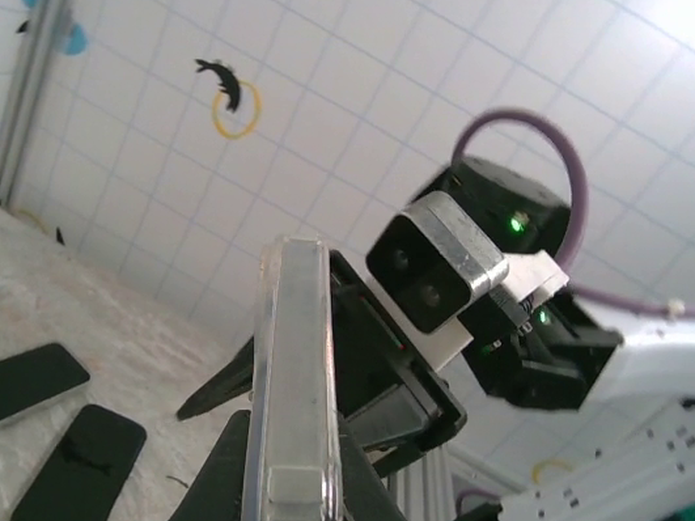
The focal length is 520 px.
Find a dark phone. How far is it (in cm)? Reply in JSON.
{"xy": [63, 512], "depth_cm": 44.0}
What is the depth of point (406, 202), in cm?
70.6
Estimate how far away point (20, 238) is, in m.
0.732
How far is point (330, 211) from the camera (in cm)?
73.2
